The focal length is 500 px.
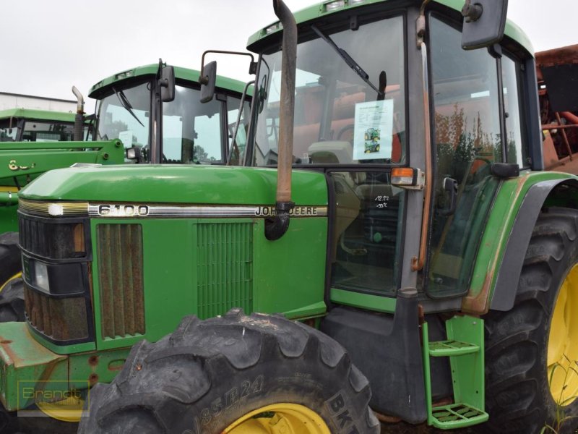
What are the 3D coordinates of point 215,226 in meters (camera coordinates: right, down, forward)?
(-0.33, 0.04, 2.29)

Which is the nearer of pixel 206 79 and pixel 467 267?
pixel 467 267

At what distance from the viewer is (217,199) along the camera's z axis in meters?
2.27

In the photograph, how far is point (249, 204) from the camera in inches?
92.7

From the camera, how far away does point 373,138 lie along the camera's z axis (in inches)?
96.3

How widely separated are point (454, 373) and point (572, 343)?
116 centimetres

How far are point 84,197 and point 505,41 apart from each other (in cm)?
251

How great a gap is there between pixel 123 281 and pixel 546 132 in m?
3.92

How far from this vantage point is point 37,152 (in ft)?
16.0

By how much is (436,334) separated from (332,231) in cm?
78

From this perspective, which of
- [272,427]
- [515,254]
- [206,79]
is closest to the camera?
[272,427]

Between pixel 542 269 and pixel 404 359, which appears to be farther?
pixel 542 269

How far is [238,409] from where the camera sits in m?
1.74

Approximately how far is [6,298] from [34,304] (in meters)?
1.32

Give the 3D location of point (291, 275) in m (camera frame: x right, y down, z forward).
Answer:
(0.01, 0.29, 2.49)

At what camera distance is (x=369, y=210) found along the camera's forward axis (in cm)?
254

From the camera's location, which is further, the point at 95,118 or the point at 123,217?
the point at 95,118

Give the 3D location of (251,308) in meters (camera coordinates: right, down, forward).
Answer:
(-0.18, 0.44, 2.42)

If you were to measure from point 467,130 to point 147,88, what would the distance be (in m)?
3.67

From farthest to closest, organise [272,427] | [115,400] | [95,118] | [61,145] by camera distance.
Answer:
[95,118]
[61,145]
[272,427]
[115,400]

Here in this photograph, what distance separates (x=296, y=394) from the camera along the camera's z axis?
186 cm

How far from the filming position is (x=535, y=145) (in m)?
3.23

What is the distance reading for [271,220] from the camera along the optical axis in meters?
2.42
